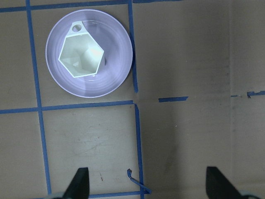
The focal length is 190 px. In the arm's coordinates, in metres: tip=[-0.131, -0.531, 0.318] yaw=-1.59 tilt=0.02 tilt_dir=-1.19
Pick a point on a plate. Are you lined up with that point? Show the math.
Plate: pixel (118, 76)
Going straight down, the gripper lands at: (136, 110)
Gap right in the image ~ -0.044 m
Gap up in the image ~ 0.084 m
Image right, in the arm's axes = (cos(yaw), sin(yaw)) = (cos(-1.59), sin(-1.59)) = (-0.019, -1.000)
Image up, in the arm's axes = (-sin(yaw), cos(yaw)) = (1.000, -0.019)
Move = gap right * image right + gap up * image up = -0.044 * (-0.019, -1.000) + 0.084 * (1.000, -0.019) = (0.085, 0.042) m
Target = tip + move = (-0.131, -0.531) + (0.085, 0.042) = (-0.046, -0.489) m
Length of the move = sqrt(0.085**2 + 0.042**2) = 0.095 m
Lined up (within 0.02 m)? 0.095 >= 0.02, so no
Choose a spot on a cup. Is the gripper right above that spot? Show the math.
Cup: pixel (80, 56)
Going straight down, the gripper lands at: (136, 110)
Gap right in the image ~ -0.130 m
Gap up in the image ~ 0.133 m
Image right, in the arm's axes = (cos(yaw), sin(yaw)) = (cos(-1.59), sin(-1.59)) = (-0.019, -1.000)
Image up, in the arm's axes = (-sin(yaw), cos(yaw)) = (1.000, -0.019)
Move = gap right * image right + gap up * image up = -0.130 * (-0.019, -1.000) + 0.133 * (1.000, -0.019) = (0.135, 0.127) m
Target = tip + move = (-0.131, -0.531) + (0.135, 0.127) = (0.004, -0.404) m
Length of the move = sqrt(0.135**2 + 0.127**2) = 0.185 m
Lined up (within 0.02 m)? 0.185 >= 0.02, so no
